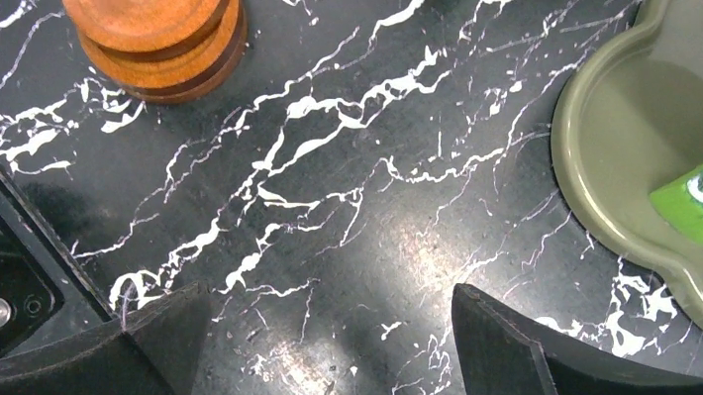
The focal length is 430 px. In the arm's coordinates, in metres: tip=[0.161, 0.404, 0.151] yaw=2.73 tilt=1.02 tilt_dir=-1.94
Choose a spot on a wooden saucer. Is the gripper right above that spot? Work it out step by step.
Wooden saucer: pixel (156, 29)
Where the gripper would land: (350, 299)
Error right in the image ≈ -0.118 m
Error up in the image ≈ 0.167 m
Image right, in the arm's axes = (cos(yaw), sin(yaw)) = (cos(2.73), sin(2.73)) = (-0.916, 0.400)
Image up, in the arm's axes = (-sin(yaw), cos(yaw)) = (-0.400, -0.916)
Move = error right × image right + error up × image up = -0.118 × (-0.916, 0.400) + 0.167 × (-0.400, -0.916) = (0.041, -0.200) m
Target = tip + move = (0.161, 0.404) + (0.041, -0.200) = (0.202, 0.204) m
Distance to move = √(0.041² + (-0.200)²) = 0.204 m
Lined up (within 0.02 m)? 0.204 ≥ 0.02, so no
